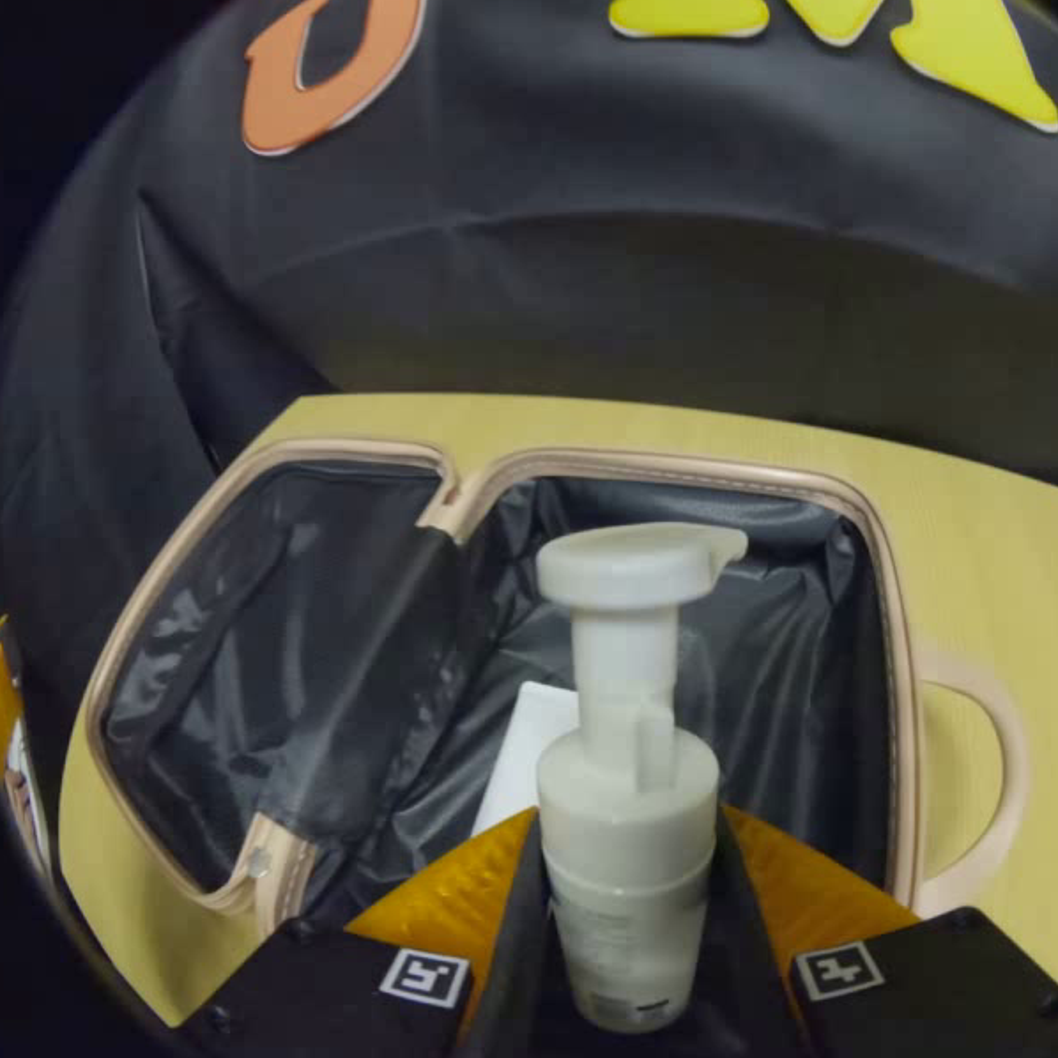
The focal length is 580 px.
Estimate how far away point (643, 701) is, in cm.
9.3
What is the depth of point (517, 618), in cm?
32.4
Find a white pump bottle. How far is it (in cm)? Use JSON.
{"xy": [627, 800], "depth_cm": 9.5}
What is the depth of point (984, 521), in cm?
38.9
